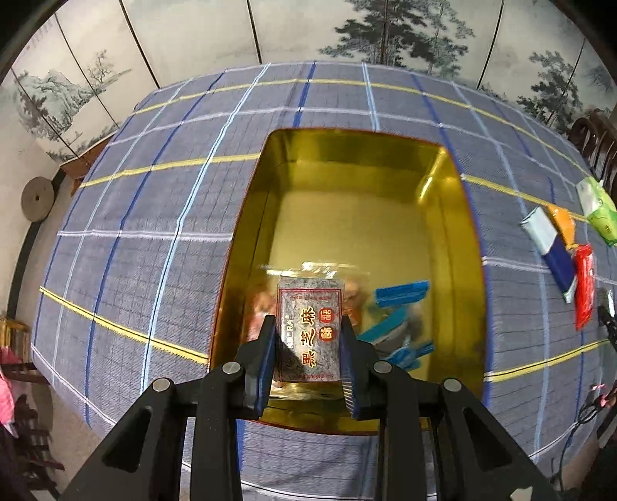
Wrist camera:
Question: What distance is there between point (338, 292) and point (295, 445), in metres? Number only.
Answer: 0.131

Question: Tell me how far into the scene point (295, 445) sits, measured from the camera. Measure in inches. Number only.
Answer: 5.6

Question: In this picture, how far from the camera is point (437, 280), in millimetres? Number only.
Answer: 184

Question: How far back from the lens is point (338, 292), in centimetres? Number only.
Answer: 11.3

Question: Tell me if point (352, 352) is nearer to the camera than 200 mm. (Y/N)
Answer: Y.

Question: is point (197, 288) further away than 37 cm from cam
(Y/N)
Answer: N.

